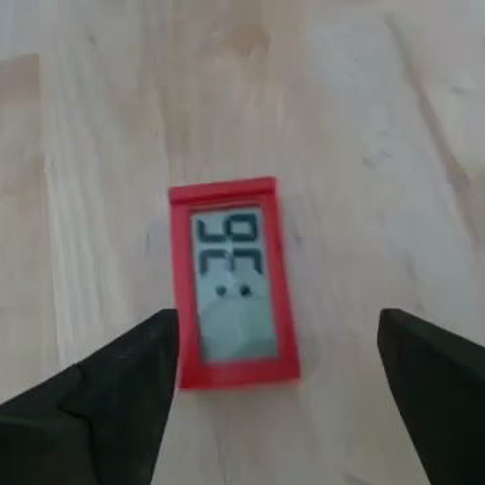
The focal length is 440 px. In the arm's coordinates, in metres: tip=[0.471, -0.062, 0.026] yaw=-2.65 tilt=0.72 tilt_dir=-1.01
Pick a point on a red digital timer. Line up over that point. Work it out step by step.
Red digital timer: pixel (237, 336)
Going straight down, the gripper lands at: (275, 338)
Error right in the image: about -0.011 m
Error up in the image: about 0.000 m
Image right, in the arm's axes = (cos(yaw), sin(yaw)) = (cos(-2.65), sin(-2.65)) = (-0.882, -0.472)
Image up, in the arm's axes = (-sin(yaw), cos(yaw)) = (0.472, -0.882)
Move = error right * image right + error up * image up = -0.011 * (-0.882, -0.472) + 0.000 * (0.472, -0.882) = (0.010, 0.005) m
Goal = tip + move = (0.471, -0.062) + (0.010, 0.005) = (0.481, -0.057) m
Length of the move = sqrt(0.010^2 + 0.005^2) = 0.011 m
Lined up before moving (within 0.02 m)? 0.011 < 0.02, so yes
